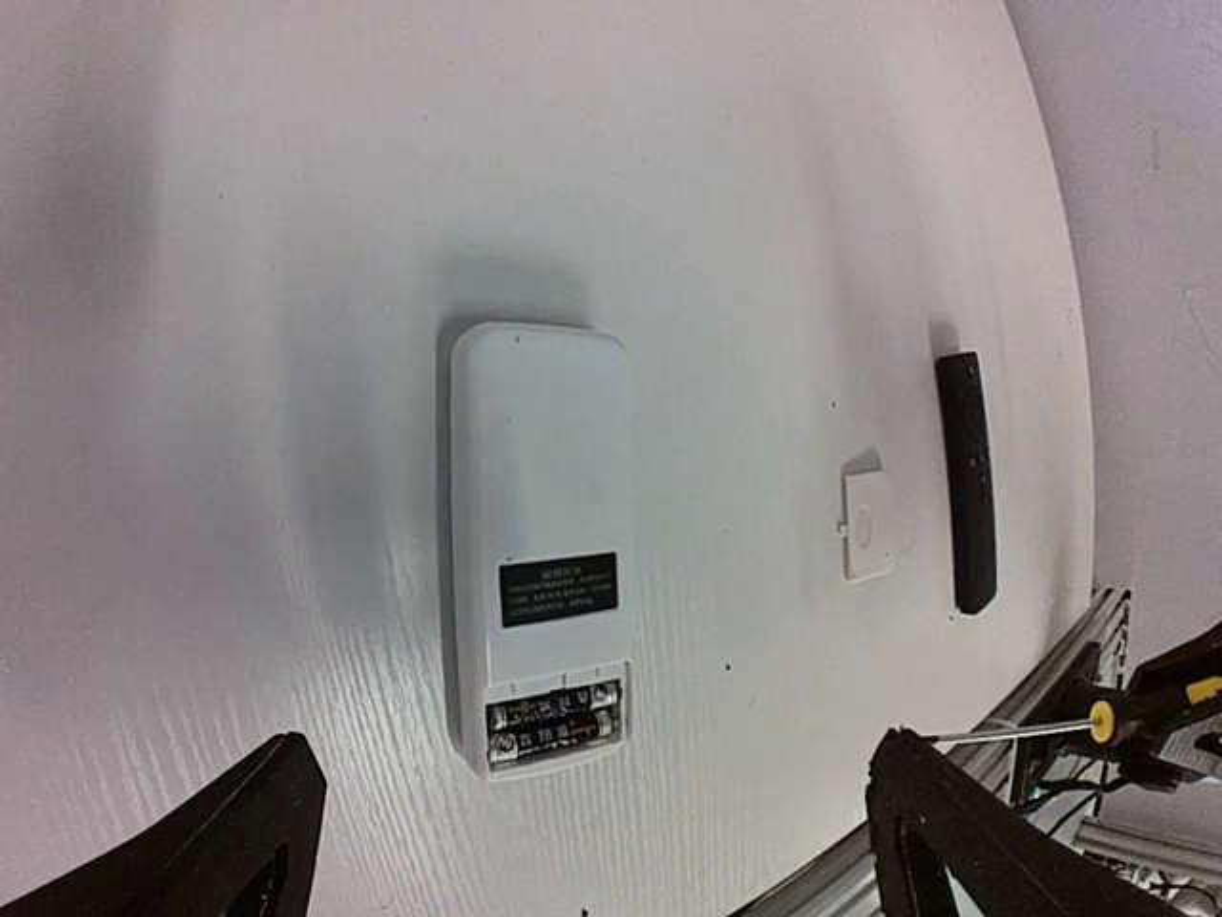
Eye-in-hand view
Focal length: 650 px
To push the slim black remote off the nearer of the photo's left and right edges, which side of it do I poke, left or right?
left
If the robot kept only the right half of the image, would the slim black remote still be visible?
yes
